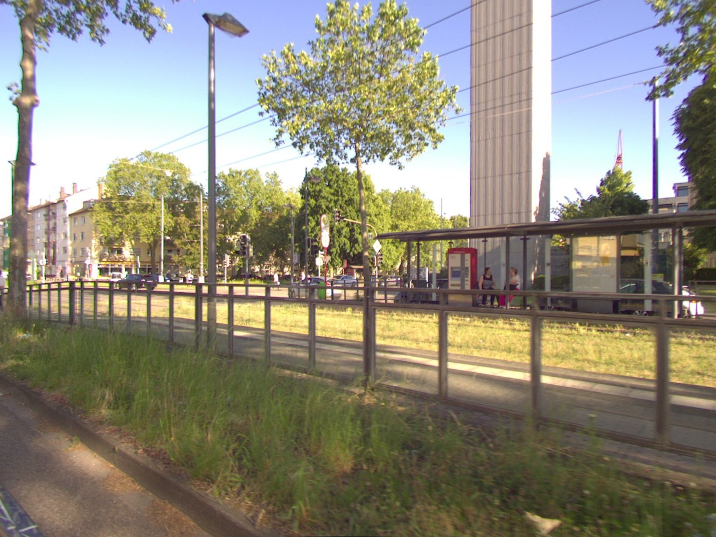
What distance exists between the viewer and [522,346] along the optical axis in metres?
8.56

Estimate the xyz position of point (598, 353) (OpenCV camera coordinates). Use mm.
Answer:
(4085, 1403, 7715)

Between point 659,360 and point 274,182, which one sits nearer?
point 659,360

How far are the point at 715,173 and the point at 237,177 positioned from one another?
63.0 m

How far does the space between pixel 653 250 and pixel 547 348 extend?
6452 millimetres

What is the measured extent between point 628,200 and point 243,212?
55.3 m

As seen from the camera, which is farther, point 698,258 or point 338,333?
point 698,258

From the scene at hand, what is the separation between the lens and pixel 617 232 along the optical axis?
1281 centimetres

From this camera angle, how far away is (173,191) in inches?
2857

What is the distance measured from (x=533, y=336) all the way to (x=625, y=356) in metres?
2.72

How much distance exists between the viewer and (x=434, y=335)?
32.8 ft

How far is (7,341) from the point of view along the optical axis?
23.4ft

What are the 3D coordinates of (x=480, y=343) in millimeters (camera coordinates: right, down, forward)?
(2418, 1445, 8885)

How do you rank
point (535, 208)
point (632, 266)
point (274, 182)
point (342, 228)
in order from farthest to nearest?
point (274, 182)
point (342, 228)
point (535, 208)
point (632, 266)

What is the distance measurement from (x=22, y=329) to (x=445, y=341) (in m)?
8.40

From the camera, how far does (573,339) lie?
9758 mm

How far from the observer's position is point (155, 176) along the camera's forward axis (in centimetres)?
7271

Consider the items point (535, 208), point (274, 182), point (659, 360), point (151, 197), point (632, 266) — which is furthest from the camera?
point (274, 182)

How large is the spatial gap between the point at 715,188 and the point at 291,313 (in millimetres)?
29321

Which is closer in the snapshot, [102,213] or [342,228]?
[342,228]

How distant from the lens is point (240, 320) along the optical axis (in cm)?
1359

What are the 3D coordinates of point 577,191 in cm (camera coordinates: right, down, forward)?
(1755, -596, 3621)

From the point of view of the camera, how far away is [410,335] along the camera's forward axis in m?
9.84
